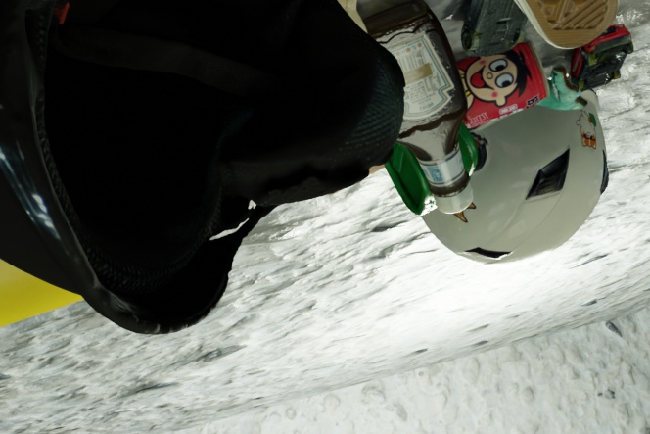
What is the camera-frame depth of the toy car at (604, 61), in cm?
92.7
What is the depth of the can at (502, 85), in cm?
88.2
